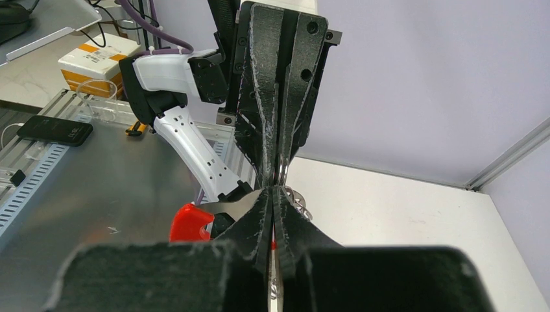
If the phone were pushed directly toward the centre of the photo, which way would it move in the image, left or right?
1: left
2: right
2: right
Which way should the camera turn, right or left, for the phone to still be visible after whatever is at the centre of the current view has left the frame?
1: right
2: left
2: left
